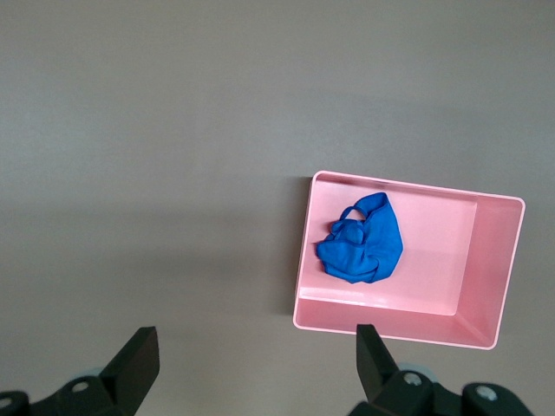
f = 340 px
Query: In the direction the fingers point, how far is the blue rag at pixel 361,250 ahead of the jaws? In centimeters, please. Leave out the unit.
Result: 38.5
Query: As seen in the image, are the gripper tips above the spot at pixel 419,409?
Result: yes
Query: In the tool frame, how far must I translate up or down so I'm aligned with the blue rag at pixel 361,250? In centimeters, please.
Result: down by 5.4
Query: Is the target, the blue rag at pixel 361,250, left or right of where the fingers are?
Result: right
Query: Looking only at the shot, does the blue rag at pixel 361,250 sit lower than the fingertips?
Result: no
